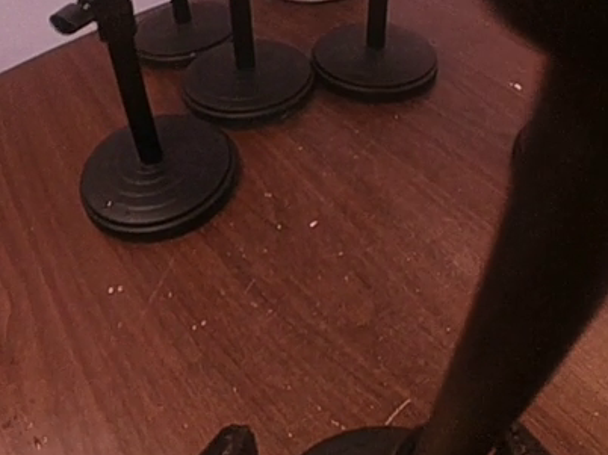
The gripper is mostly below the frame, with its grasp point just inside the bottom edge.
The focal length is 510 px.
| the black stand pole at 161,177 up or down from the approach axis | down |
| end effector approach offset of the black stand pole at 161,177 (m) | 0.224 |
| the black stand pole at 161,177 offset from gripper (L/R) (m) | left by 0.134 |
